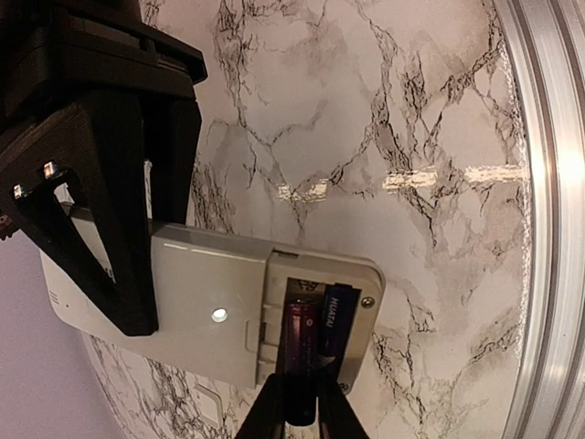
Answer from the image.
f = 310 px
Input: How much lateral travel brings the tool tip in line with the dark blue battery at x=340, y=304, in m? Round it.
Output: right by 0.01 m
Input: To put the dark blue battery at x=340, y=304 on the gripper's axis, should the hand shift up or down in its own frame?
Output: up
